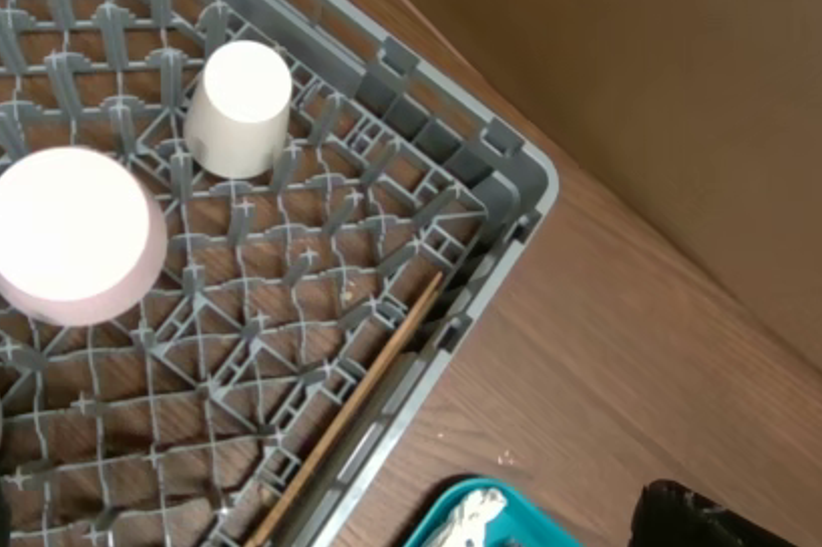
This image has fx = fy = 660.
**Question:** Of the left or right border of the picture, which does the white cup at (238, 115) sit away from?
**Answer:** Right.

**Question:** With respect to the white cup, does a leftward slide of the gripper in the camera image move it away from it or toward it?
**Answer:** Toward it.

